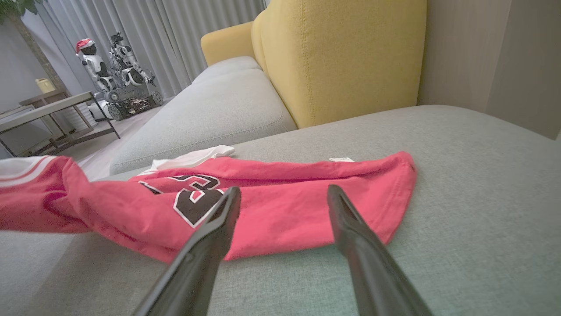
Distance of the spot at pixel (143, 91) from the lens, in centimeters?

294.3 cm

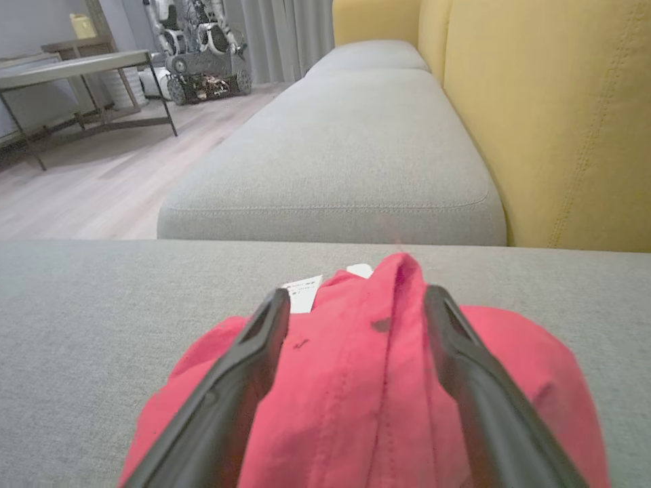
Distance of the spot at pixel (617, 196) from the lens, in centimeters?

35.1 cm

